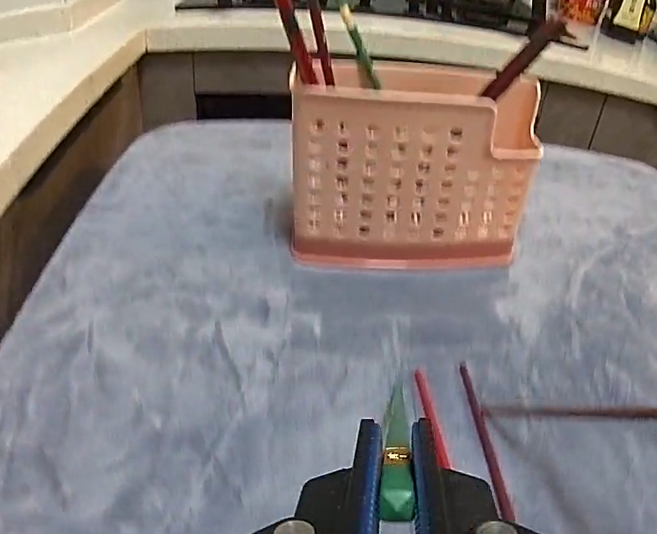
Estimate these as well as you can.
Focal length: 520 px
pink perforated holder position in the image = (408, 179)
